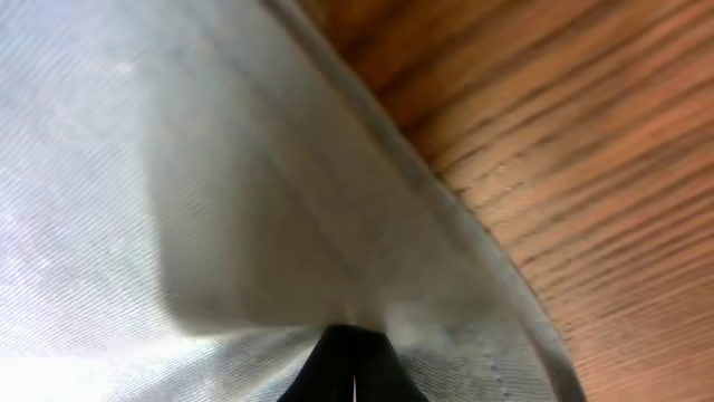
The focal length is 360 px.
**Question:** distance camera the spot at (555,241)
A rough figure will do. Answer in a sentence.
**Answer:** The spot at (555,241) sits 82 millimeters from the camera.

**Question:** How long would a straight line from the spot at (470,276) to the spot at (319,72) be? A rough figure will do. Answer in a sentence.
**Answer:** The direct distance between the spot at (470,276) and the spot at (319,72) works out to 58 millimeters.

**Question:** what is distance of the spot at (627,372) to the camera
A rough figure will do. Answer in a sentence.
**Answer:** From where the picture was taken, the spot at (627,372) is about 107 millimeters away.

